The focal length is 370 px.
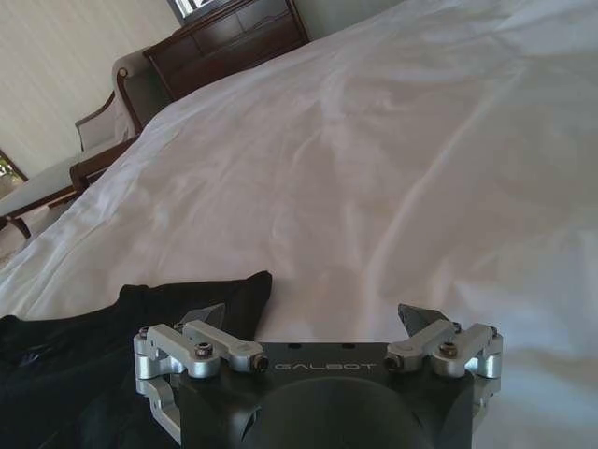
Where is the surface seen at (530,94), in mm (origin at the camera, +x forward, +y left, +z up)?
(364, -236, 133)

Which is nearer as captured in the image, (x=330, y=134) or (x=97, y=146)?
(x=330, y=134)

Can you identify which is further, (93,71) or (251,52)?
(93,71)

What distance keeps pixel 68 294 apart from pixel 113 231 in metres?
0.13

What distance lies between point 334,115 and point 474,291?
37.7 centimetres

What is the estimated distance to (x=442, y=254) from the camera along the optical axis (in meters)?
0.26

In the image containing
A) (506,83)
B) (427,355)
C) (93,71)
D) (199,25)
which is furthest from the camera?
(93,71)

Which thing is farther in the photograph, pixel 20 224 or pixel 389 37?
pixel 20 224

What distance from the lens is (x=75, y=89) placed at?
3329 millimetres

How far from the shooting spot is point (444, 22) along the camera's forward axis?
2.178ft

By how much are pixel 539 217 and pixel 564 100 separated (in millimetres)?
161

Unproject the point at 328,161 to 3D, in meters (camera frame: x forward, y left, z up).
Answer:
(0.435, -0.040, 0.078)

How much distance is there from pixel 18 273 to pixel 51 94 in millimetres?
3542

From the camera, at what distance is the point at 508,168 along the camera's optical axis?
29.6 cm

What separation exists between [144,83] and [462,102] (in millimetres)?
2932

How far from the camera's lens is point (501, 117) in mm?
355

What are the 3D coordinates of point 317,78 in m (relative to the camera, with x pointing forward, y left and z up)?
(0.741, -0.045, 0.303)

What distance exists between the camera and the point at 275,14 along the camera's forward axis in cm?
253.2

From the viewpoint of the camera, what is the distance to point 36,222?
371.8 centimetres

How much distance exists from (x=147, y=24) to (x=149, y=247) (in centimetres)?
325.4

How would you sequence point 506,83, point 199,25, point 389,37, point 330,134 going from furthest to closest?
point 199,25
point 389,37
point 330,134
point 506,83

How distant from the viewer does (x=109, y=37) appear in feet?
10.11

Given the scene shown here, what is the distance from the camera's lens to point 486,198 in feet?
0.92
